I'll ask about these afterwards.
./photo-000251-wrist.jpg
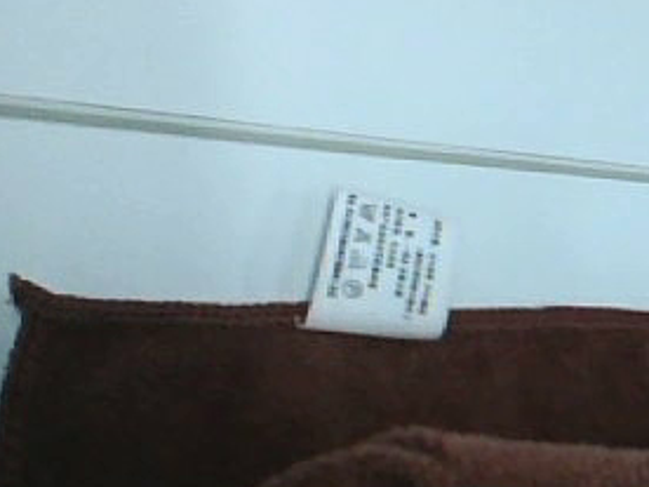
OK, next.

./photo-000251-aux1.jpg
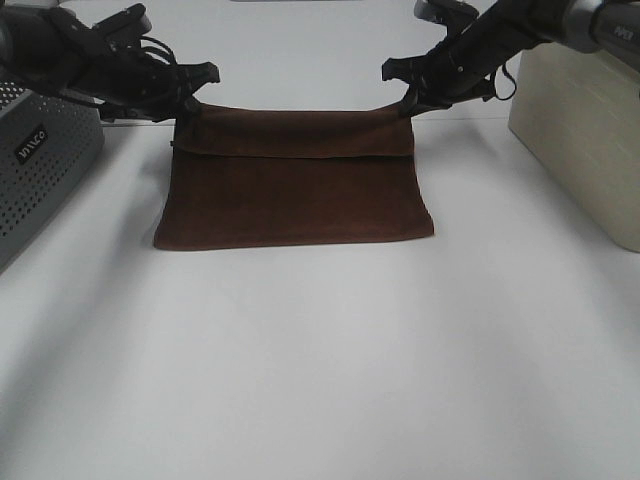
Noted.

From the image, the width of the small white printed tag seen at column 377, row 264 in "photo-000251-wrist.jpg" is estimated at 2.8 centimeters.
